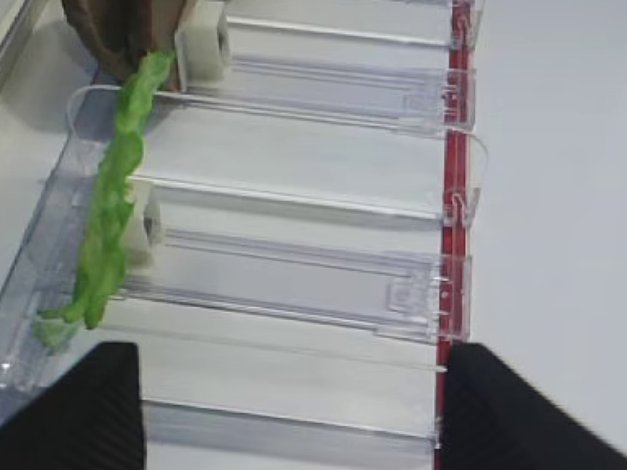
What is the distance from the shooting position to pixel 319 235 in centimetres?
35.3

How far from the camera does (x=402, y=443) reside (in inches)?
11.78

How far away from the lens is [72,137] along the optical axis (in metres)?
0.383

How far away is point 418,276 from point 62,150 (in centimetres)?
17.8

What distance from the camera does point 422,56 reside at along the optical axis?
426 mm

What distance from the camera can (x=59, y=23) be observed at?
1.414 feet

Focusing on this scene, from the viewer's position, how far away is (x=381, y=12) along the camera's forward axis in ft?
1.462

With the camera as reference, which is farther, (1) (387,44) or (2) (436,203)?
(1) (387,44)

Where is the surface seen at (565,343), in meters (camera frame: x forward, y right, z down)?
(0.327, 0.102, 0.044)

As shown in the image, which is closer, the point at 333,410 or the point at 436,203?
the point at 333,410

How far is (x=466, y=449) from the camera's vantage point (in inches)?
4.23

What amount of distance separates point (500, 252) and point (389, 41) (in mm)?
144

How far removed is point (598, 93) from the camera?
0.413m

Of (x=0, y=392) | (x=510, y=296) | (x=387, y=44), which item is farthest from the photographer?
(x=387, y=44)

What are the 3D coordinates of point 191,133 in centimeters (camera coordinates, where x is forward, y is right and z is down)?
(38.7, -6.0, -5.0)

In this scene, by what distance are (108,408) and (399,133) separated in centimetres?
30.9

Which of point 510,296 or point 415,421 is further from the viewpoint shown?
point 510,296

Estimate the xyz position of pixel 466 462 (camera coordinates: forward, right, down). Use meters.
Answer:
(0.108, 0.020, 0.030)

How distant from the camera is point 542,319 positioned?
1.094 ft

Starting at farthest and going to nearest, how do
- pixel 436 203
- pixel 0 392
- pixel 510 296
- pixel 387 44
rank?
pixel 387 44, pixel 436 203, pixel 510 296, pixel 0 392

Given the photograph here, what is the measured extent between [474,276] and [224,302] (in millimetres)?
107

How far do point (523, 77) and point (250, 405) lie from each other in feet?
0.752

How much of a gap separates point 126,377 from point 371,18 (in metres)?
0.368
